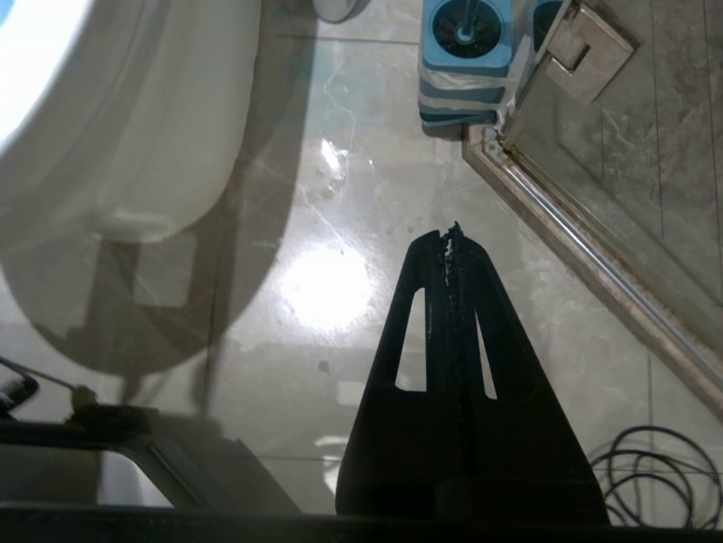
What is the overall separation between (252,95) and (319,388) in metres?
0.419

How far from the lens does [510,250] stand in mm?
641

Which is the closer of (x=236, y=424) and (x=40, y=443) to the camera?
(x=40, y=443)

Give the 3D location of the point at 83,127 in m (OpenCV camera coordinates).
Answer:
(-0.161, -0.084, 0.297)

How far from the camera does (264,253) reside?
2.171ft

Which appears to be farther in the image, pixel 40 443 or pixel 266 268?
pixel 266 268

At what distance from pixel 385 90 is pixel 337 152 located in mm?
117

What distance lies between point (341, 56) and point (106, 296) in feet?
1.517

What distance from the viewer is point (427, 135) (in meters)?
0.682

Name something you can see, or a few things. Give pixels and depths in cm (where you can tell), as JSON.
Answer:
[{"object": "holder", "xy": [465, 72], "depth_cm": 53.4}, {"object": "cable coil", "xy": [659, 476]}]

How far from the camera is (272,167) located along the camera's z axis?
26.98 inches

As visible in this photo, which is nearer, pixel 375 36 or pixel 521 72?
pixel 521 72

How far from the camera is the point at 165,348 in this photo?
64.6 cm

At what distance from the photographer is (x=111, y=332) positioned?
0.656 meters

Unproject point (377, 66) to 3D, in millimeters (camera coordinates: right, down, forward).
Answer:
(25, -296, 706)

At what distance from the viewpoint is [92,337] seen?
0.657 m

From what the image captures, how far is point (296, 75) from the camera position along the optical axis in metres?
0.710

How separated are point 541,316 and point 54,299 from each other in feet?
2.095
